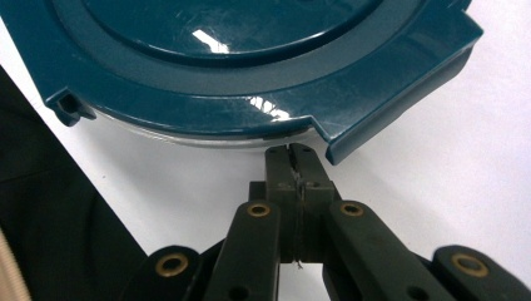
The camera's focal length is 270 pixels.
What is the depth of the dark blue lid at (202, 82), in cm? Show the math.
Physical span ≈ 12.4 cm
Endpoints: (35, 82), (443, 82)
Apparent span = 443 - 35 = 408 px
Depth = focal length * physical span / apparent span = 270 * 12.4 / 408 = 8.2 cm
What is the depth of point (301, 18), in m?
0.08
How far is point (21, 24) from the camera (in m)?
0.09
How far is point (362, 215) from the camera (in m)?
0.07
